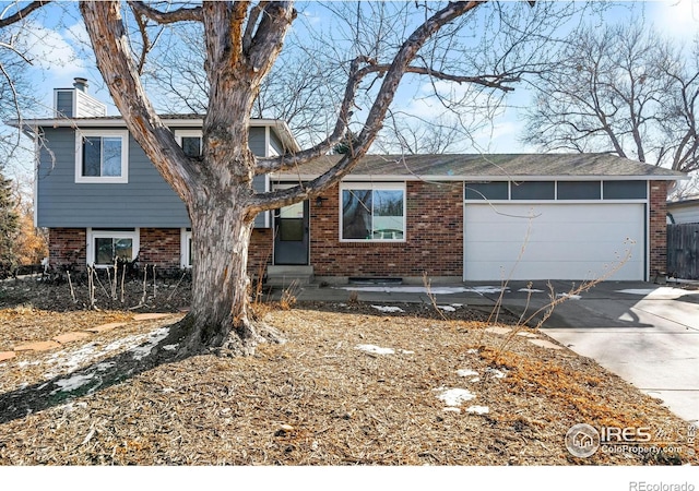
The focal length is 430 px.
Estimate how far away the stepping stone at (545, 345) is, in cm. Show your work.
Edge pixels: (528, 339), (562, 348)
Real span ~ 40.6 cm
Span in the image = sqrt((562 - 528)**2 + (348 - 339)**2) = 35 px
Distance from the camera = focal length * real span / span in the image = 430 * 40.6 / 35 = 498.8 cm
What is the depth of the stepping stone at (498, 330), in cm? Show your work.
Edge pixels: (485, 328), (510, 331)
Real span ~ 32.9 cm
Span in the image = sqrt((510 - 485)**2 + (331 - 328)**2) = 25 px
Distance from the camera = focal length * real span / span in the image = 430 * 32.9 / 25 = 565.9 cm
